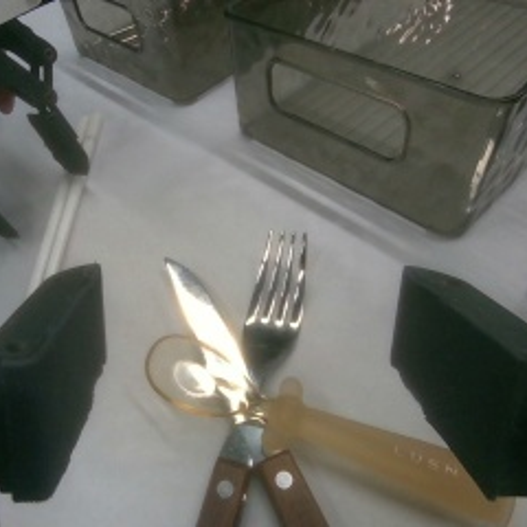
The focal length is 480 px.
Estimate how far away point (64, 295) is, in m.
0.085
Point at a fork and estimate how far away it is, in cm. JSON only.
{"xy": [275, 304], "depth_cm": 21.8}
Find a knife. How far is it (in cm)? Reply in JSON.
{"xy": [240, 457], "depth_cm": 17.1}
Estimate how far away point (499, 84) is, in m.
0.301
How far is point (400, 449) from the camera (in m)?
0.157
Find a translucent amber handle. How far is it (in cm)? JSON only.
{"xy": [418, 468], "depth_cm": 15.3}
